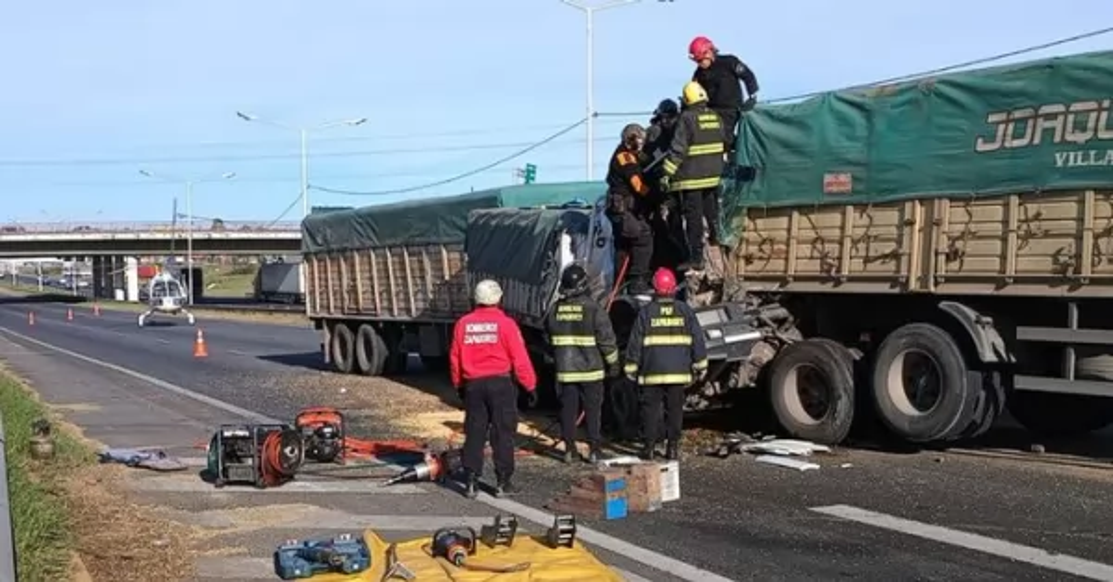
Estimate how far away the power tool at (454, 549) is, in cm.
596.5
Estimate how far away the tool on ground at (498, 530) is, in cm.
616.4
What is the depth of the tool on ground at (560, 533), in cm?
610.9
